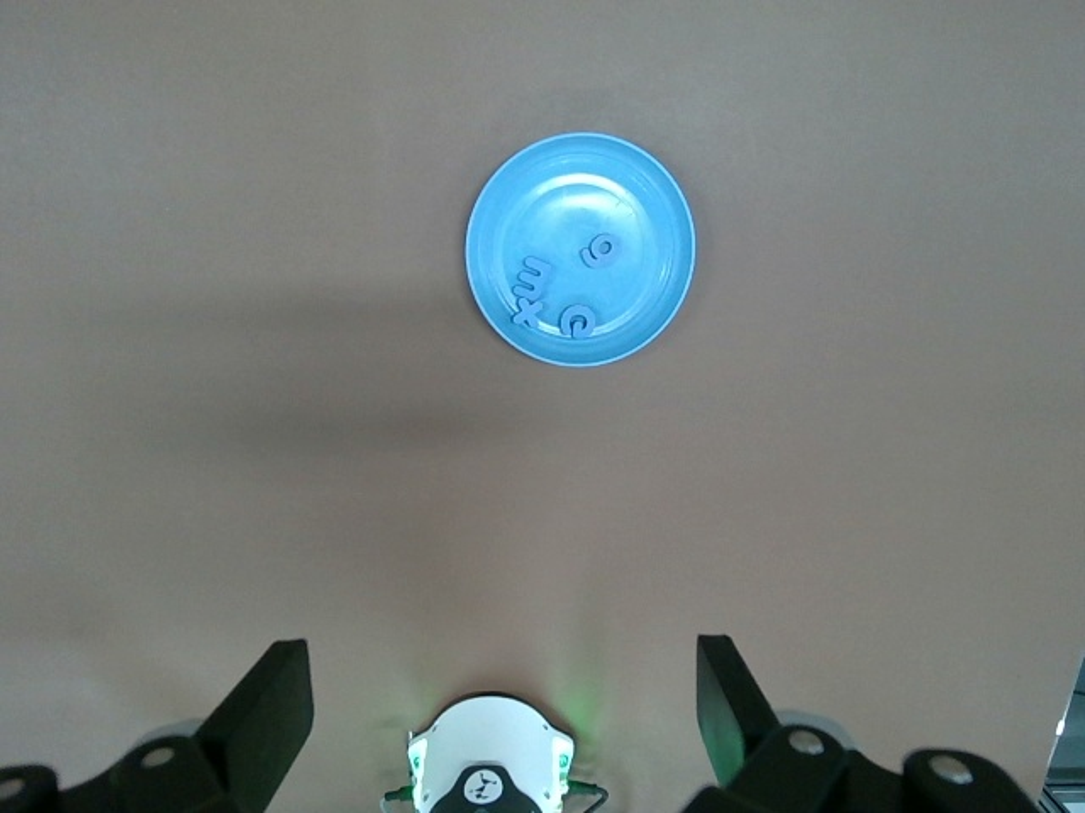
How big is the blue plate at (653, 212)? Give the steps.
Actual size ≈ 19.7 cm
Edge pixels: (579, 132), (579, 366)
Size in the image = 366 − 132 = 234 px
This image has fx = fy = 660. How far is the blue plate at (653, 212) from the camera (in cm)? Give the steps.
Distance from the camera = focal length × actual size / size in the image = 660 × 19.7 / 234 = 55.6 cm
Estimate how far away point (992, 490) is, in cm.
66.5
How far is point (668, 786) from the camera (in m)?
0.782
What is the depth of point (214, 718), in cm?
11.5
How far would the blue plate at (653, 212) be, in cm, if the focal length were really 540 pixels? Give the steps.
Distance from the camera = focal length × actual size / size in the image = 540 × 19.7 / 234 = 45.5 cm
